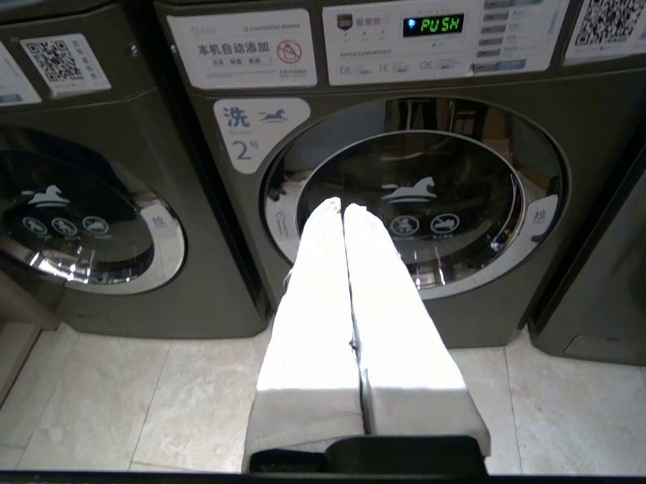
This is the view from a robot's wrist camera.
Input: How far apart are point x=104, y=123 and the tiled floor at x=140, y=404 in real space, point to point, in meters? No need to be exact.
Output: 0.9 meters
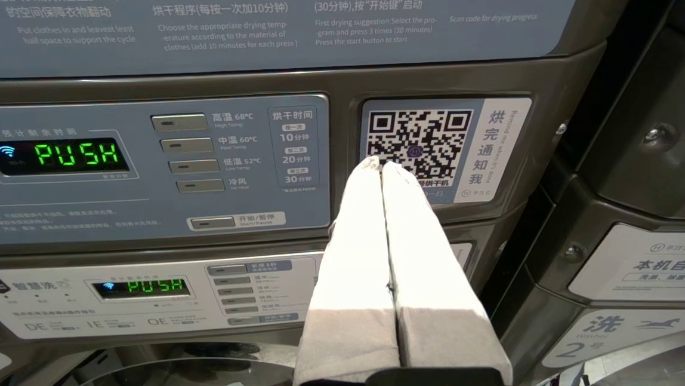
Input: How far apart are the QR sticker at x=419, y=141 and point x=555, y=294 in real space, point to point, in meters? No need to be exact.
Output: 0.3 meters
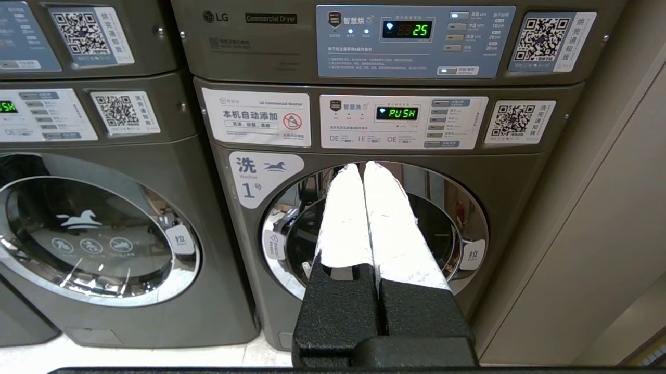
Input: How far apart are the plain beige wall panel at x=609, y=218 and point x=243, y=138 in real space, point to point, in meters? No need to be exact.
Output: 0.8 meters
